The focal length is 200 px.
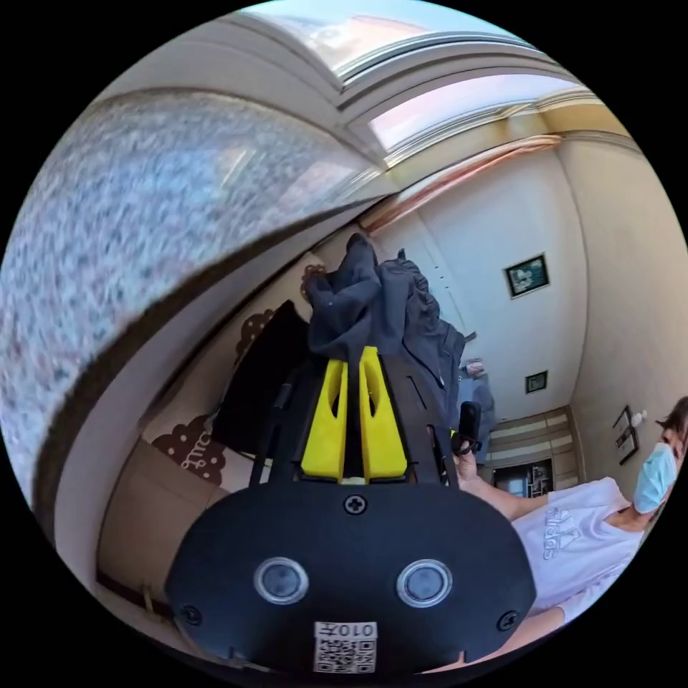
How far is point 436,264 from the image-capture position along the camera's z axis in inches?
73.66

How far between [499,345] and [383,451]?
2989mm

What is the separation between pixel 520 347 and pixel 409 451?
10.414ft

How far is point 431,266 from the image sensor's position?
1.901 m

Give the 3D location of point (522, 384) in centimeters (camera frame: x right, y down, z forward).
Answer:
(289.3, 54.4, 256.2)

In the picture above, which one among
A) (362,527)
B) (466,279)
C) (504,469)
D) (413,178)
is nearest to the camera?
(362,527)

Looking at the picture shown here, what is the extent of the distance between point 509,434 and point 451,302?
3.275m

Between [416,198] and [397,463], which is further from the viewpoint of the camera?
[416,198]

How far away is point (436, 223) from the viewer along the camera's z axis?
161.9 centimetres

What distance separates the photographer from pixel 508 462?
277.6cm

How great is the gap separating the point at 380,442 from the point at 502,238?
238.8 cm

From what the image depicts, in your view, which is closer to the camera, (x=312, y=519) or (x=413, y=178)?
(x=312, y=519)

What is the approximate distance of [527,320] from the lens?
1903 mm

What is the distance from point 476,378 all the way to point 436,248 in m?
1.919

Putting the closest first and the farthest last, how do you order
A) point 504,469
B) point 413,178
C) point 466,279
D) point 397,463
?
1. point 397,463
2. point 413,178
3. point 466,279
4. point 504,469

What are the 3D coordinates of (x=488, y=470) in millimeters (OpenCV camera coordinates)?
(2695, 2270, 2883)

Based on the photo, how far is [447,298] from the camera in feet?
6.769

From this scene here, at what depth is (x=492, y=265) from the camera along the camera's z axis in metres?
1.687

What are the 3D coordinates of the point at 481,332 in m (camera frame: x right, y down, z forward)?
(1.703, -0.248, 2.231)

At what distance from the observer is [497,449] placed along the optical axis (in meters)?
3.090

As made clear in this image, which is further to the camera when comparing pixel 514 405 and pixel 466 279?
pixel 514 405

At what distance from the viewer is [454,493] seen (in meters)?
0.046

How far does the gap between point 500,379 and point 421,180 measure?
295.1 centimetres
